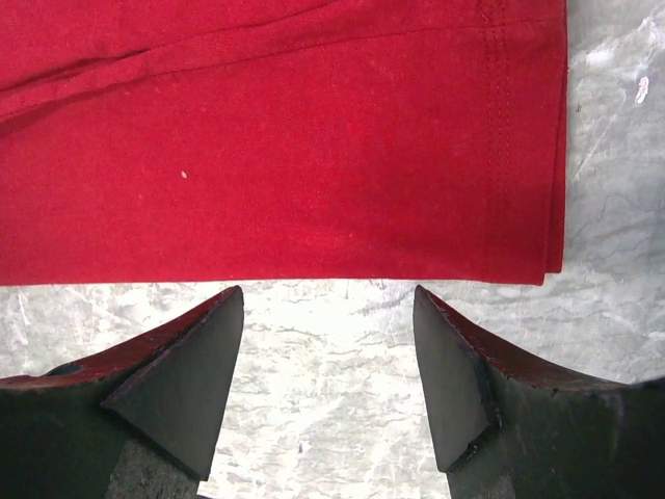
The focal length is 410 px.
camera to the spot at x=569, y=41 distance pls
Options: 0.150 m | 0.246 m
0.150 m
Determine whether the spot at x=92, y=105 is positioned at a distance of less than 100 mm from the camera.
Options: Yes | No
No
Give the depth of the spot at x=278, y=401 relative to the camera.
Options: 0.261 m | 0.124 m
0.261 m
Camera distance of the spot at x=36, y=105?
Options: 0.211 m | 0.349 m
0.211 m
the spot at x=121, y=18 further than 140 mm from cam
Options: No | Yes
Yes
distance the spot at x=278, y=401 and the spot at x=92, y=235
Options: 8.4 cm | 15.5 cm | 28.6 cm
15.5 cm
